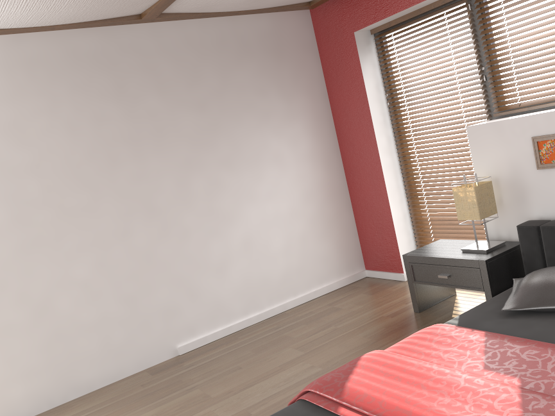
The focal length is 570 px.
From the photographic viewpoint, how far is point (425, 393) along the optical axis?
2.08 metres

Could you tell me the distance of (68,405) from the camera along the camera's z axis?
3.78m

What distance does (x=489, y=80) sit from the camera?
12.6 ft

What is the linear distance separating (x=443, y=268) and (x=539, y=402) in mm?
1857

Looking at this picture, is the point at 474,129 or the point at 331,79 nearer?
the point at 474,129

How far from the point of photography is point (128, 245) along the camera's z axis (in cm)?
409

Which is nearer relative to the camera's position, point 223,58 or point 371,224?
point 223,58

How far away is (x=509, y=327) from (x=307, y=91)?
293cm

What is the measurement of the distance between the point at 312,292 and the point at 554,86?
2477 mm

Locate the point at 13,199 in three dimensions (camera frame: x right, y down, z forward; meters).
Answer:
(-1.70, -0.05, 3.71)

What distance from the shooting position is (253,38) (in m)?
4.67

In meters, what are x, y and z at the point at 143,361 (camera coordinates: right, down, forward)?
(-0.97, 1.11, 4.13)

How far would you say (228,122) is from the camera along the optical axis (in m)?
4.53

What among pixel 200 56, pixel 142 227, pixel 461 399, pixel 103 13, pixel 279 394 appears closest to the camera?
pixel 461 399

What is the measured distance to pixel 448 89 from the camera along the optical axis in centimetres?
418

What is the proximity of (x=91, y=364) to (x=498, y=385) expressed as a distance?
9.37 feet

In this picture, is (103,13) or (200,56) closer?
(103,13)

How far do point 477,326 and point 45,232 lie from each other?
2759 millimetres

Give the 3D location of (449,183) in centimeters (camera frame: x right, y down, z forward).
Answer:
(133, -19, 438)

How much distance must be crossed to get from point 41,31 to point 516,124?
9.74ft

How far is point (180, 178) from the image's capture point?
14.1 ft

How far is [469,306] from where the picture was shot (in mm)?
3867

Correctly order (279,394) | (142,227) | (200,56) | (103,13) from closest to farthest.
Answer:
1. (279,394)
2. (103,13)
3. (142,227)
4. (200,56)
